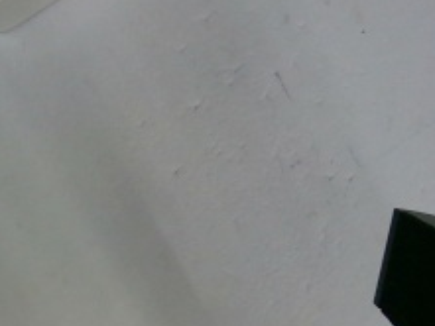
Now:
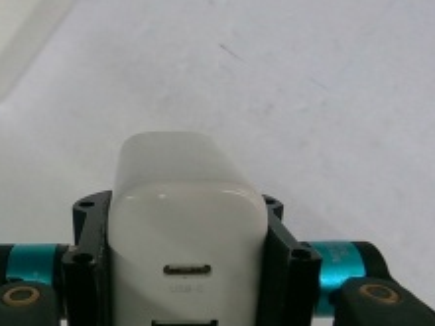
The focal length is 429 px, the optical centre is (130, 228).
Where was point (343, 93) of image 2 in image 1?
[373, 177]
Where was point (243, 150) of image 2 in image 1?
[252, 197]
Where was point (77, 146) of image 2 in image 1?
[79, 122]
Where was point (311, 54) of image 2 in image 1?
[362, 122]
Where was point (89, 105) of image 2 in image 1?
[109, 80]
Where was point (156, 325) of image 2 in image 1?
moved
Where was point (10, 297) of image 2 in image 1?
on the gripper
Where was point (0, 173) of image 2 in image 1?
out of view
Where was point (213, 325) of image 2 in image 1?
out of view
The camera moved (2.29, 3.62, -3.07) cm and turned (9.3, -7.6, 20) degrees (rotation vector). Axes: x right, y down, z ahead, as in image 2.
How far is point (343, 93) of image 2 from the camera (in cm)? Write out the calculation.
Same point in image 1: (373, 177)
Lens distortion: small
With the camera's turn undone = (373, 177) rotated by (-9.3, 7.6, -20) degrees = (424, 149)
Parallax in x = 424 - 343 = 81 px
Pixels from centre = 424 - 130 = 294 px
Depth = (focal length * move right - pixels from centre * move ahead) / parallax = (429 * 2.29 - 294 * (-3.07)) / 81 = (982.41 - (-902.58)) / 81 = 1884.99 / 81 = 23.3 cm
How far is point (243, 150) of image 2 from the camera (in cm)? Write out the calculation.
Same point in image 1: (252, 197)
Lens distortion: small
With the camera's turn undone = (252, 197) rotated by (-9.3, 7.6, -20) degrees = (307, 214)
Parallax in x = 307 - 243 = 64 px
Pixels from centre = 307 - 130 = 177 px
Depth = (focal length * move right - pixels from centre * move ahead) / parallax = (429 * 2.29 - 177 * (-3.07)) / 64 = (982.41 - (-543.39)) / 64 = 1525.8 / 64 = 23.8 cm
